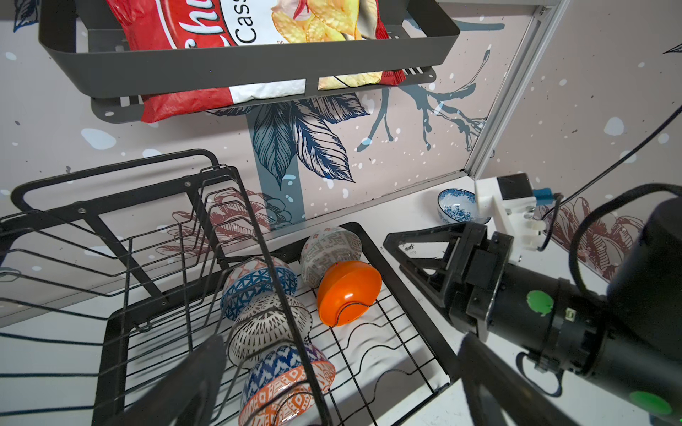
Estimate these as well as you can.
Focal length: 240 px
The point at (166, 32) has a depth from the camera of 20.5 centimetres.
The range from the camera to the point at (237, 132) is 42.1 centimetres.
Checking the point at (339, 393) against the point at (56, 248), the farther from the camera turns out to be the point at (56, 248).
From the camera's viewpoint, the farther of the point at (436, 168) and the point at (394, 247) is the point at (436, 168).
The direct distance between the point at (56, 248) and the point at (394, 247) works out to 54.2 centimetres.
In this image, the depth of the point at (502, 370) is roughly 7.3 centimetres.
